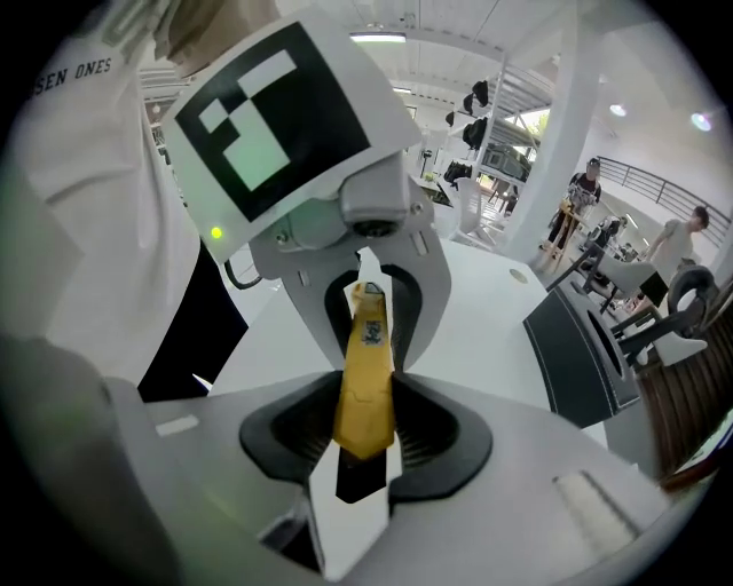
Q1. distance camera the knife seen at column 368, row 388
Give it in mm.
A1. 73 millimetres

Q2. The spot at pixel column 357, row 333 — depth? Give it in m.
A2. 0.107 metres

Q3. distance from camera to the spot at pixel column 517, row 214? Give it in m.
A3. 1.107 metres

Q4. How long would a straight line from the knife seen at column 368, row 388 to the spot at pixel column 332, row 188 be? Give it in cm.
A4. 9.0 centimetres

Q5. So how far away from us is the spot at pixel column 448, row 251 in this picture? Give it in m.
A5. 0.398 metres

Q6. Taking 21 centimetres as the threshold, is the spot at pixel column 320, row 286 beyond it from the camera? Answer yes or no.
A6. no

